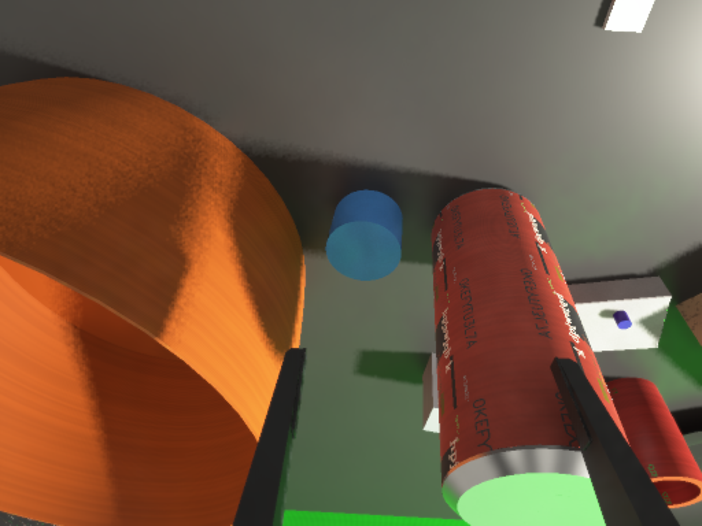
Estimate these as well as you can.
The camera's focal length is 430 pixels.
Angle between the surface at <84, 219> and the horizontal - 88°
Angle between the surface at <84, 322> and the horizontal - 2°
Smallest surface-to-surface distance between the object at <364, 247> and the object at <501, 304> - 1.5 centimeters
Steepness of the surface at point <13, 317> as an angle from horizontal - 82°
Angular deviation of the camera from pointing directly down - 40°
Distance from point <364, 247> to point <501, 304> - 7.6 centimeters
